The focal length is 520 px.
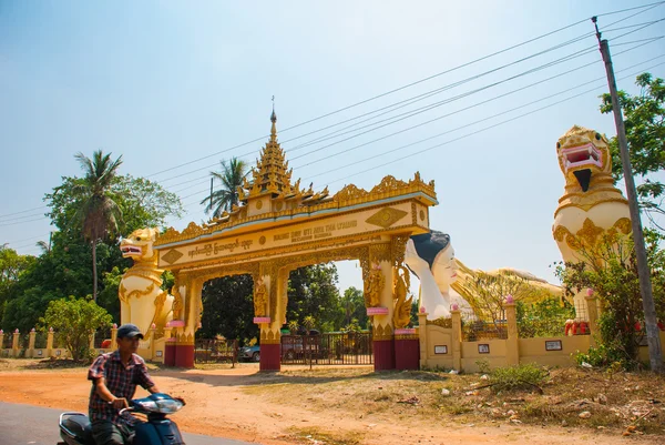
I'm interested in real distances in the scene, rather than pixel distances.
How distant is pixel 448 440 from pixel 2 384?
12569mm

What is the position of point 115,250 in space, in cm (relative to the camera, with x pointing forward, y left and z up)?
(3622, 1504, -192)

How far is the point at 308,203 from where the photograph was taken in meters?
16.1

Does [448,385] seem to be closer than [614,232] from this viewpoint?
Yes

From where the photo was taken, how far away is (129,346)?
171 inches

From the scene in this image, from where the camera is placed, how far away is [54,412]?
9016 mm

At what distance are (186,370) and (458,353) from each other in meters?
10.7

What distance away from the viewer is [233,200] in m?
35.5

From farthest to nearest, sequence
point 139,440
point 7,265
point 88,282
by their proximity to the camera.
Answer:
point 7,265 → point 88,282 → point 139,440

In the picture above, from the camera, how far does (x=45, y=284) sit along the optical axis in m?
32.3

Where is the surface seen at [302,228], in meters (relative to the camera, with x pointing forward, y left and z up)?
(15.90, 0.93, -0.17)

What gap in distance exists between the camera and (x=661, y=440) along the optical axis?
617 centimetres

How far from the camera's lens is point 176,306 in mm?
19844

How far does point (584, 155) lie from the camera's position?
14070mm

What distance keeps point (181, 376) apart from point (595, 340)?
11.8 metres

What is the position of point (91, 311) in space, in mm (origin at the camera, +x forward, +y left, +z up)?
(21125, 9758, -3589)

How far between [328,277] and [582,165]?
20774 mm

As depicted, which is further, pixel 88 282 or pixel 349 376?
pixel 88 282

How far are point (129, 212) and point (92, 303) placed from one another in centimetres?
1588

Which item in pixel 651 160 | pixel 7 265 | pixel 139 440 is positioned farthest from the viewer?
pixel 7 265

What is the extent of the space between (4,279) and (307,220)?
3513 cm

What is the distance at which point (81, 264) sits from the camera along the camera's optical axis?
33250 mm

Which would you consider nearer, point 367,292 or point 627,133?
point 367,292
